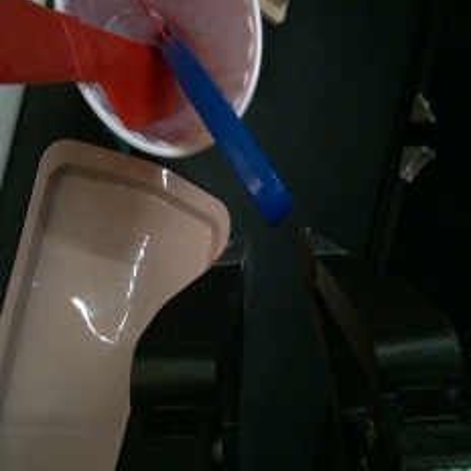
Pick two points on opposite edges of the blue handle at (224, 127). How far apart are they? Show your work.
Actual span ≈ 1.2 cm
Edges: (213, 135), (238, 119)
Span in the image = √((238 - 213)² + (135 - 119)²) = 30 px
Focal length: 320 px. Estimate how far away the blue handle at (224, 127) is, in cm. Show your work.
Distance = focal length × actual span / span in the image = 320 × 1.2 / 30 = 12.8 cm
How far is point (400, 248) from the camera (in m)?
0.338
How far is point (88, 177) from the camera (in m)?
0.229
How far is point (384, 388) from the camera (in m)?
0.072
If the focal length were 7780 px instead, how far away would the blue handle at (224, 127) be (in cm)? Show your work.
Distance = focal length × actual span / span in the image = 7780 × 1.2 / 30 = 311.2 cm
